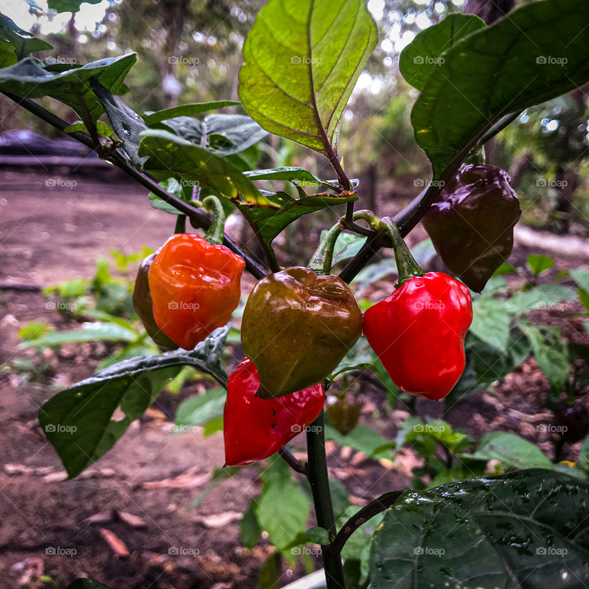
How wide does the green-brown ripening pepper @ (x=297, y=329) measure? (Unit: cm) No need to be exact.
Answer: 4
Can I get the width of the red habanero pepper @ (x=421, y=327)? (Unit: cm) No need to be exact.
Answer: 3
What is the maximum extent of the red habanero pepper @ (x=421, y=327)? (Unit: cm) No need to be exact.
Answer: 6
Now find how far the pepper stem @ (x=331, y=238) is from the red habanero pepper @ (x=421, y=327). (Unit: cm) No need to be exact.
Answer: 4
